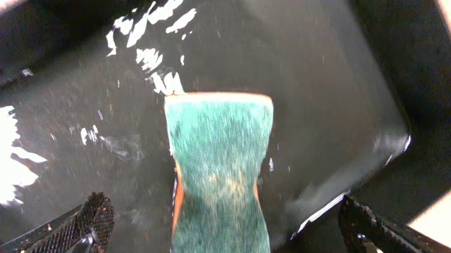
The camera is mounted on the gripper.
Need the left-right offset of the wet black tray seen at (339, 83) wrt the fingertips.
(a) right: 0.076 meters (b) left: 0.076 meters
(a)

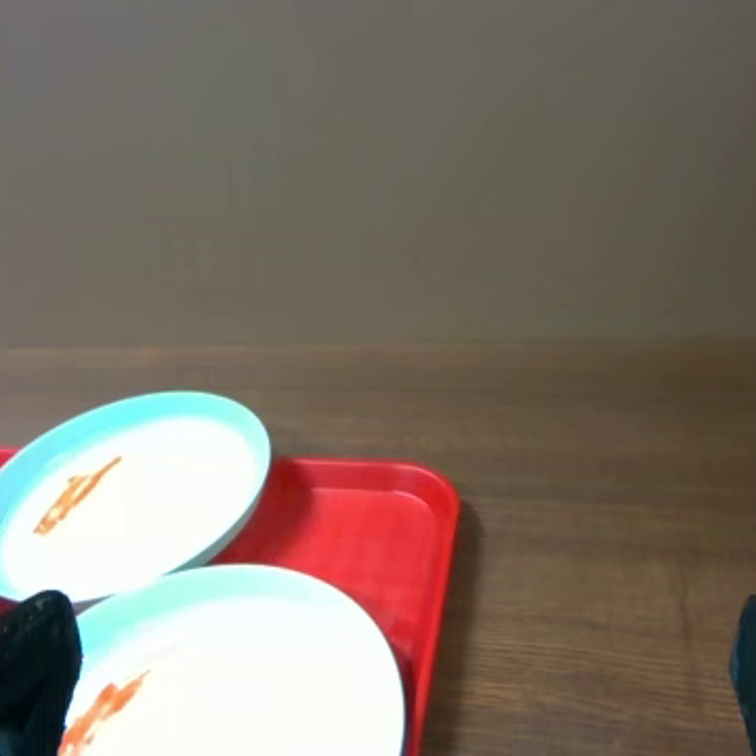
Need the left-right offset of the tray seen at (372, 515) wrt the fingertips.
(a) right: 0.022 meters (b) left: 0.022 meters
(b)

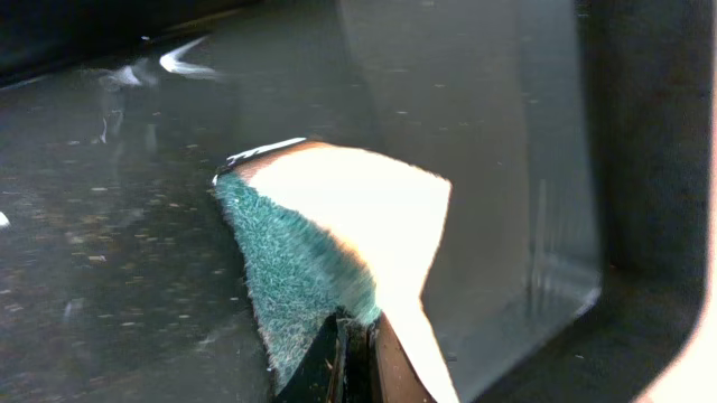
Need the left-right offset of the sponge seen at (337, 224) wrt the fingertips.
Left: 0.005 meters

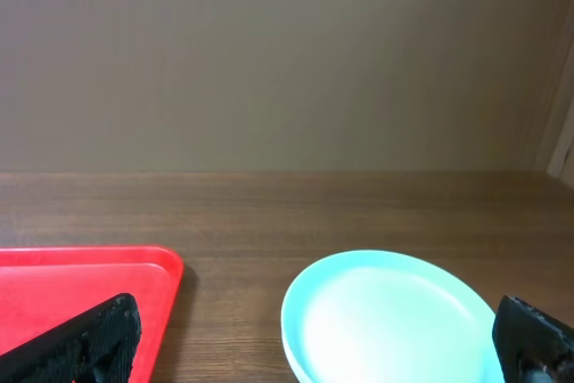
Need the left-right offset of the tray seen at (70, 271) wrt the fingertips.
(a) left: 0.255 meters (b) right: 0.255 meters
(a)

